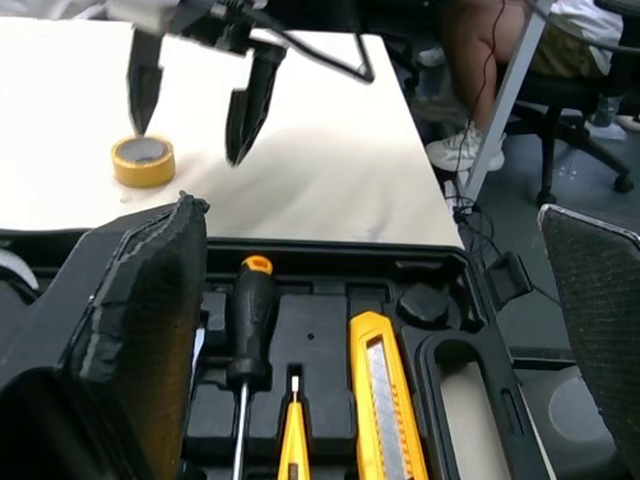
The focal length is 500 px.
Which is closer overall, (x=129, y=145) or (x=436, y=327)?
(x=436, y=327)

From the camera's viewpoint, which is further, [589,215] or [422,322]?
[422,322]

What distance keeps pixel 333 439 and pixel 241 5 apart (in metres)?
0.24

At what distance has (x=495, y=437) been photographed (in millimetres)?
243

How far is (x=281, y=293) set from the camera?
1.022 feet

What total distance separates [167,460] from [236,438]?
0.17m

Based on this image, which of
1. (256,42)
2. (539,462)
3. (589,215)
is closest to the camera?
(589,215)

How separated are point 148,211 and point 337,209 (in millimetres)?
322

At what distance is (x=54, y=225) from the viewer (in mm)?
366

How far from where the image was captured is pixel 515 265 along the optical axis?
29.6 centimetres

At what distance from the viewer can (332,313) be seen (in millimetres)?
293

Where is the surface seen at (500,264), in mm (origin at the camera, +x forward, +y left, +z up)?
(302, -111, -15)

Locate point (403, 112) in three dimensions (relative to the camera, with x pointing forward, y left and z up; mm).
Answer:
(555, -93, 141)

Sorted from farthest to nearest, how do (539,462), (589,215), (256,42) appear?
(256,42) > (539,462) > (589,215)

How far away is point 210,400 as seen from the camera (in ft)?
0.80

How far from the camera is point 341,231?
1.241 ft

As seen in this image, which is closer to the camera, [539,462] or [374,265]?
[539,462]

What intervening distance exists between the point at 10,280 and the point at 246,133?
0.18m

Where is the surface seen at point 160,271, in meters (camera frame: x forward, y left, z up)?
(0.070, 0.022, -0.004)

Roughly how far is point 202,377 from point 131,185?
21.0 cm

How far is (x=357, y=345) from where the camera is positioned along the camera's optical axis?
0.907 ft

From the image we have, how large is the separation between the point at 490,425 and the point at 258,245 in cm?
17.0

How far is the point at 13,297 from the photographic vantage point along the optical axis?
0.835 feet
